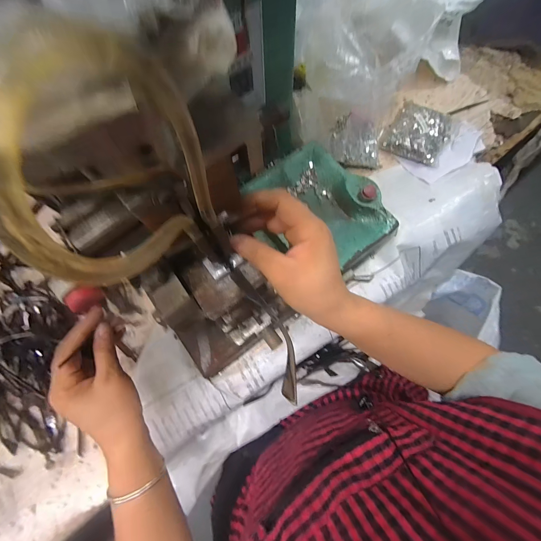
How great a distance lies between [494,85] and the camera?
2.147 ft

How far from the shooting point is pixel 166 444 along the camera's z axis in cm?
37.6

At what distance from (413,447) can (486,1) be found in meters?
1.06

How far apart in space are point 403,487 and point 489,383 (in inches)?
4.55

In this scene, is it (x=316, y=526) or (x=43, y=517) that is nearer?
(x=316, y=526)

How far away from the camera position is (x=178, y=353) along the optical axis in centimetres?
40.7

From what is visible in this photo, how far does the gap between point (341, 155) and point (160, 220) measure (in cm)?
42.3

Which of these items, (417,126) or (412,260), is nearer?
(412,260)

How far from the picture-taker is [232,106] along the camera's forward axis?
161mm

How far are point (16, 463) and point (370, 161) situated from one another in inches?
28.52

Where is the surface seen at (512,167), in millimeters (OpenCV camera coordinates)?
(783, -333, 889)

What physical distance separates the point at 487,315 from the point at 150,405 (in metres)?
0.83

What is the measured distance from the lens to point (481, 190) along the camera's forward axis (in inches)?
18.67

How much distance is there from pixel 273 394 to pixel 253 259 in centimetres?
31.6

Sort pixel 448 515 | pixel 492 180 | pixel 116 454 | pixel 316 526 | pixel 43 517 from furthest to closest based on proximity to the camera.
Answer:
pixel 492 180
pixel 43 517
pixel 116 454
pixel 316 526
pixel 448 515

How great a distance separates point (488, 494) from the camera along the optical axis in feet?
0.62

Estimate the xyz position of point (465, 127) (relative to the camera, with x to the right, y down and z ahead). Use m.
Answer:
(0.400, -0.293, 0.564)

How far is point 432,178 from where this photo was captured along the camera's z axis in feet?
1.64

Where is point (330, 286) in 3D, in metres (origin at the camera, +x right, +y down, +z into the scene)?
(0.051, 0.014, 0.235)

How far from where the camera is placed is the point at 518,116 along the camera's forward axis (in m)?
0.64

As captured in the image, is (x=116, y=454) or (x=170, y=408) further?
(x=170, y=408)

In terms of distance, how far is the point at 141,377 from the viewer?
1.271 feet

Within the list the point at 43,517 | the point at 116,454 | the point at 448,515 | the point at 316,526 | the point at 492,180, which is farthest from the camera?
the point at 492,180
